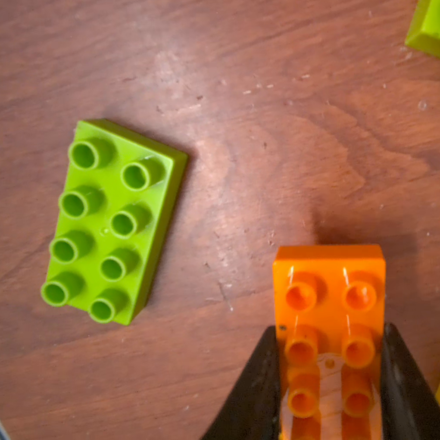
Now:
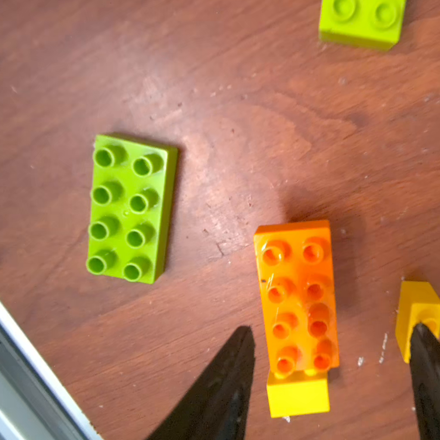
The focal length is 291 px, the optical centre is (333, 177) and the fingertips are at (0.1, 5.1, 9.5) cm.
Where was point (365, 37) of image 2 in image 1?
out of view
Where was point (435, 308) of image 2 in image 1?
out of view
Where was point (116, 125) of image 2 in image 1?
[109, 109]
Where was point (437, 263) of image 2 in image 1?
out of view
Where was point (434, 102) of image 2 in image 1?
out of view
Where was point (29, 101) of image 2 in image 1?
out of view
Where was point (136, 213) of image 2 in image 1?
[118, 235]
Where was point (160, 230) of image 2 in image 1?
[147, 259]
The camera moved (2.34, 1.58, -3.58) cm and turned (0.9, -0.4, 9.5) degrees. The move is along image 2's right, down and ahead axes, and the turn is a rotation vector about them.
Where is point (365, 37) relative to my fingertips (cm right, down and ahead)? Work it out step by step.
In image 1: out of view, so can't triangulate
Estimated depth: about 11.7 cm
Right of the camera: about 1.3 cm
Down from the camera: about -5.3 cm
From the fingertips = (right, down, depth) - fingertips = (1.3, -5.3, 11.7) - (0.1, 5.1, 9.5) = (1.2, -10.4, 2.2) cm
Would closing now pinch that exact spot? no
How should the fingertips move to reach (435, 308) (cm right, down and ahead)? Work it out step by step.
In image 1: out of view, so can't triangulate
Estimated depth: about 14.0 cm
Right of the camera: about 4.9 cm
Down from the camera: about 5.9 cm
From the fingertips = (right, down, depth) - fingertips = (4.9, 5.9, 14.0) - (0.1, 5.1, 9.5) = (4.8, 0.8, 4.5) cm
Would closing now pinch that exact spot? no
